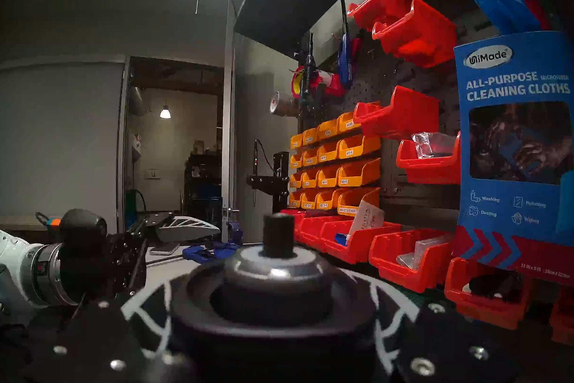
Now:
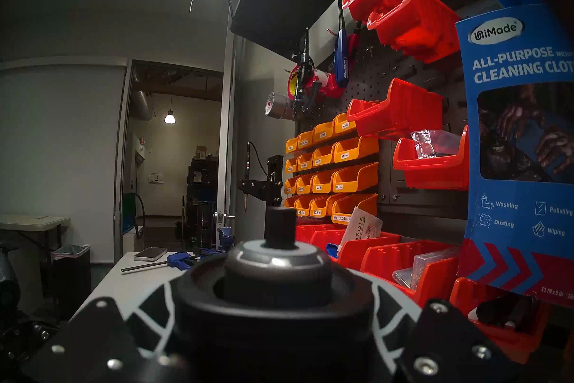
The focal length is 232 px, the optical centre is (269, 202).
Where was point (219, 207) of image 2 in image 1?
[224, 202]
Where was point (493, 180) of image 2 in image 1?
[480, 179]
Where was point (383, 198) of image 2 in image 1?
[384, 191]
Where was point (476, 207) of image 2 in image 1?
[466, 201]
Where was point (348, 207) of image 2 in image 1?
[352, 200]
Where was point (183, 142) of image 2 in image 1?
[178, 136]
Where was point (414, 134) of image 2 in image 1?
[414, 136]
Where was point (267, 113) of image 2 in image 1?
[272, 111]
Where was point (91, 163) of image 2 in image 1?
[92, 161]
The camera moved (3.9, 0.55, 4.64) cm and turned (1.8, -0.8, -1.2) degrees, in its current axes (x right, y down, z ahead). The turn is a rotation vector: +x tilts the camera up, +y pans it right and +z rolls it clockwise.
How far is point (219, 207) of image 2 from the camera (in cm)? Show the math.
In image 1: (224, 202)
Lens distortion: small
With the camera's turn undone = (224, 202) rotated by (-1.8, 0.8, 1.2) degrees = (227, 208)
Parallax in x = 227 - 219 = 8 px, too small to triangulate
Depth ~ 143.3 cm
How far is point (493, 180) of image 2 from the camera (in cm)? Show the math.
In image 1: (480, 179)
Lens distortion: too large to triangulate
Depth ~ 15.8 cm
